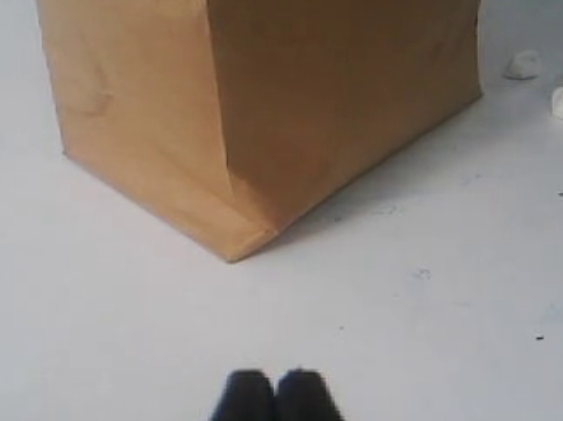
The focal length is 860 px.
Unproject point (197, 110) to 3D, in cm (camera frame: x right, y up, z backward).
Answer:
(-3.5, 4.2, -36.1)

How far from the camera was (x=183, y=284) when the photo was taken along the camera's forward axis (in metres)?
0.392

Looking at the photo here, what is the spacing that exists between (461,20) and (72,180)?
226mm

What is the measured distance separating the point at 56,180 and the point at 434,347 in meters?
0.232

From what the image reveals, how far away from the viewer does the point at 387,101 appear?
429 mm

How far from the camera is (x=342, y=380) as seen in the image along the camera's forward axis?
340mm

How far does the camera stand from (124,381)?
0.345 meters

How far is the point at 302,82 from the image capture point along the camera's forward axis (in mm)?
373

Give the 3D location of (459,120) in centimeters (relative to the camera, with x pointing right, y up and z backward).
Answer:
(10.3, 5.2, -50.0)

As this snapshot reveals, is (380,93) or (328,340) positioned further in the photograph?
(380,93)

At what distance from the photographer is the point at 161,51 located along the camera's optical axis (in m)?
0.356

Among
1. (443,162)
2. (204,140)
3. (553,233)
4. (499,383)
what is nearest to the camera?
(499,383)

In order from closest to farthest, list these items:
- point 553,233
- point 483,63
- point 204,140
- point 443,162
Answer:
point 204,140, point 553,233, point 443,162, point 483,63

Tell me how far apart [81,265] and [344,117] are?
5.66 inches

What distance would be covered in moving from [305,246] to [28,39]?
1.053 ft

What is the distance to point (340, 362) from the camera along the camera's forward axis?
1.143ft

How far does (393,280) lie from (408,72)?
11.2 cm

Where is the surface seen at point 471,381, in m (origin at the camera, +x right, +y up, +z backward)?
(0.074, -0.067, -0.336)

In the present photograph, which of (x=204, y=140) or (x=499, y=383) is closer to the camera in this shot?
(x=499, y=383)

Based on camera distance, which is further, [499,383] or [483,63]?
[483,63]

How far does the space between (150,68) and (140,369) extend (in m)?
0.128

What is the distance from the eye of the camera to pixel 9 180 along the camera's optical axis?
0.472 meters

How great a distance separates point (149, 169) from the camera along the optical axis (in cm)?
41.6
